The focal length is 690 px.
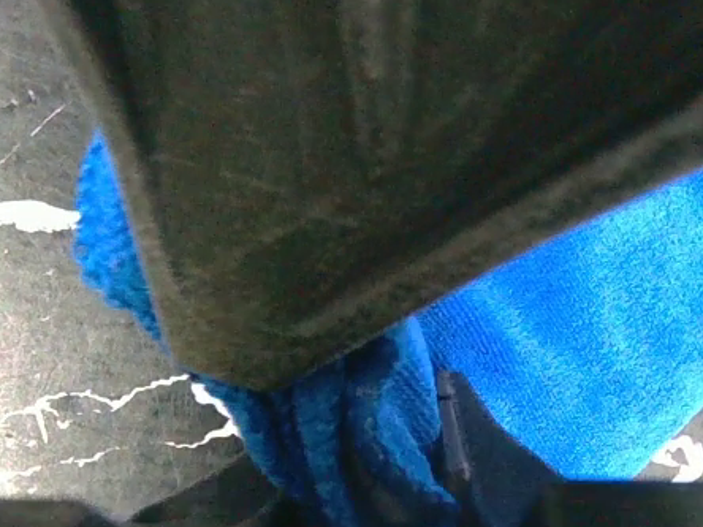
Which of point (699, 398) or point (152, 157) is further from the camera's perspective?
point (699, 398)

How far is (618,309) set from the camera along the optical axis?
16.6cm

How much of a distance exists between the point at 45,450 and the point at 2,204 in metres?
0.050

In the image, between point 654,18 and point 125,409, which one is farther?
point 125,409

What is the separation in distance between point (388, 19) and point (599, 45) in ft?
0.042

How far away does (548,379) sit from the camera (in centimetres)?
16.1

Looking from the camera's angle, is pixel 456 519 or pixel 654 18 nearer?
pixel 654 18

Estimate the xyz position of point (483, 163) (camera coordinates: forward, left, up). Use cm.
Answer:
(4.4, -0.9, 0.6)

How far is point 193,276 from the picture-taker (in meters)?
0.063

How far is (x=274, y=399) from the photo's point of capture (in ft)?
0.250

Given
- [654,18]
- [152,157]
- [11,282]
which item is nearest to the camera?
[654,18]

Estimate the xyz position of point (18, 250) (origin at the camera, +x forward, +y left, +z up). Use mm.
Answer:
(147, 67, 2)

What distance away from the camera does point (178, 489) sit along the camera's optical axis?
0.501 feet

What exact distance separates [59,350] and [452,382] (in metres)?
0.081

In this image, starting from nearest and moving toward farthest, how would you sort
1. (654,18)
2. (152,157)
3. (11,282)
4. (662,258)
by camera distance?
(654,18), (152,157), (11,282), (662,258)

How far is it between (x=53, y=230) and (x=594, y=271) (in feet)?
0.402

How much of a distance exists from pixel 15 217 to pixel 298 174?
113 mm

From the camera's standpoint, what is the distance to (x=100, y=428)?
149 millimetres

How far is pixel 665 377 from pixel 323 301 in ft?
0.463

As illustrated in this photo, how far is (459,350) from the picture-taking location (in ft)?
0.508

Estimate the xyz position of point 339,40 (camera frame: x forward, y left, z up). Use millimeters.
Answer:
(45, 1, 14)

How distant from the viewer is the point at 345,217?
0.175 ft

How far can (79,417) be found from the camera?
148 mm
